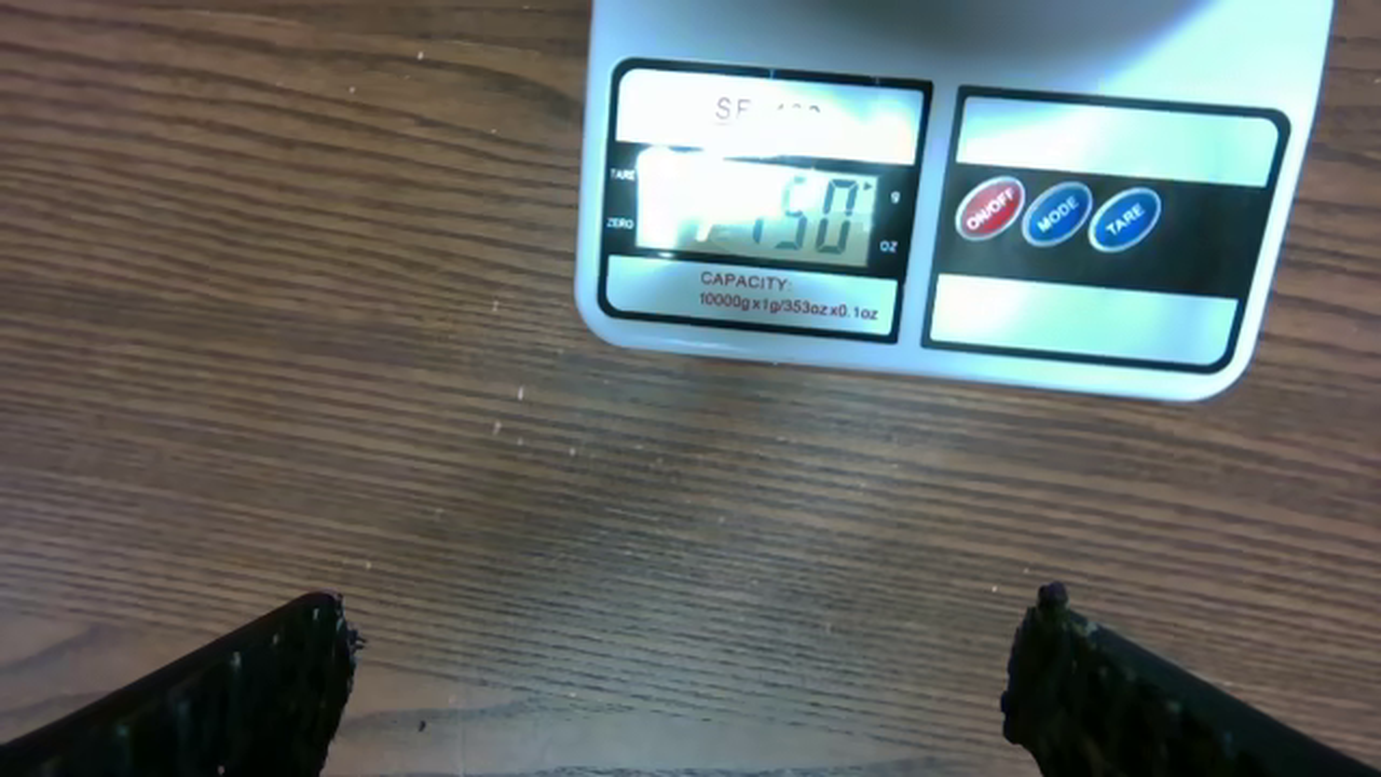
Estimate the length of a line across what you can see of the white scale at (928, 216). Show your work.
Actual span ≈ 15.3 cm
Opposite edges: (579, 200), (1293, 200)
Span in the image = 1293 − 579 = 714 px
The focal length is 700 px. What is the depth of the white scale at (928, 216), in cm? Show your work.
Depth = focal length × actual span ÷ span in the image = 700 × 15.3 ÷ 714 = 15.0 cm
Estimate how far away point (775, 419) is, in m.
0.175
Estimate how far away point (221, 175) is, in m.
0.178
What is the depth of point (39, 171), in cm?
18.1
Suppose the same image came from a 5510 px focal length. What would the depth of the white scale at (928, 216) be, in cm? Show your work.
Depth = focal length × actual span ÷ span in the image = 5510 × 15.3 ÷ 714 = 118.1 cm
